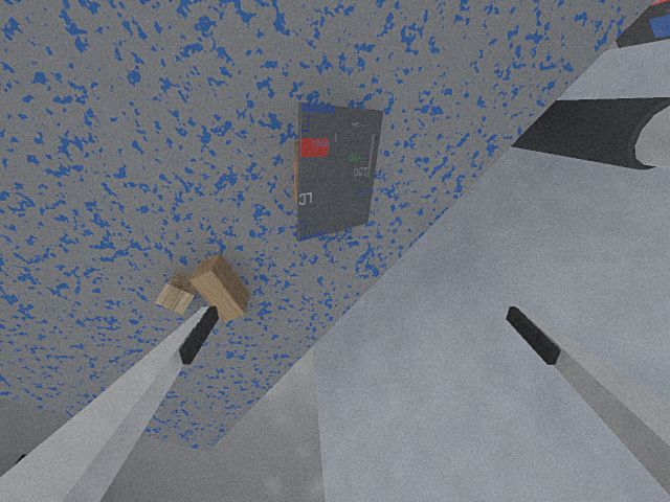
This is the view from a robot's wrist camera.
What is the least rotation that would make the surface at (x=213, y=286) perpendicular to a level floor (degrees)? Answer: ~90 deg
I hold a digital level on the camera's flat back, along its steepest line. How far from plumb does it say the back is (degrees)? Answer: ~62 deg
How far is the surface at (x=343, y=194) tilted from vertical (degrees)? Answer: ~56 deg
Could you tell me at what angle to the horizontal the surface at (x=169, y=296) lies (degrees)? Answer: ~0 deg
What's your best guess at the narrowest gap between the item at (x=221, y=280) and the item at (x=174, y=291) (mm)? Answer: ~16 millimeters
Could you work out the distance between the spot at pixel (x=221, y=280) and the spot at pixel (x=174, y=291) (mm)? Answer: ~65 millimeters
